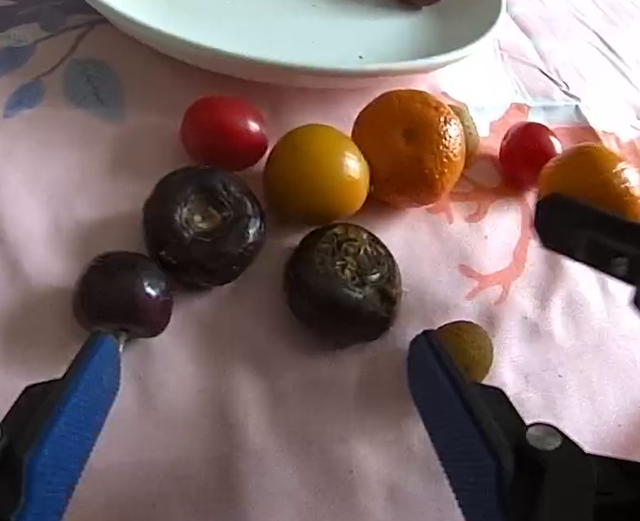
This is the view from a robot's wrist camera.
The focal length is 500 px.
**Say how far the point at (x=235, y=413) is from the point at (x=567, y=187). [inches]**
5

**Find the depth of the point at (x=567, y=187). [inches]**
6

**In this picture, how far from the camera is the point at (x=602, y=211)? [inches]**
5

**Is the point at (x=635, y=381) out past 5 inches from the camera? Answer yes or no.**
yes

**How far is the point at (x=635, y=381) located from the point at (x=151, y=406)? [inches]**
8

